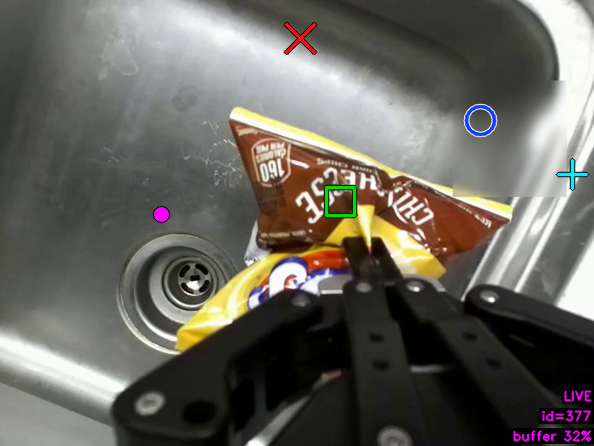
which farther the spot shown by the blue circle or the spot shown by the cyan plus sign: The spot shown by the blue circle
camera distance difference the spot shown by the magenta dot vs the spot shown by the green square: 22.6 cm
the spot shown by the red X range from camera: 37.5 cm
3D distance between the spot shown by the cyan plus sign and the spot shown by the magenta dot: 31.4 cm
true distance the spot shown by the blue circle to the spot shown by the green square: 23.4 cm
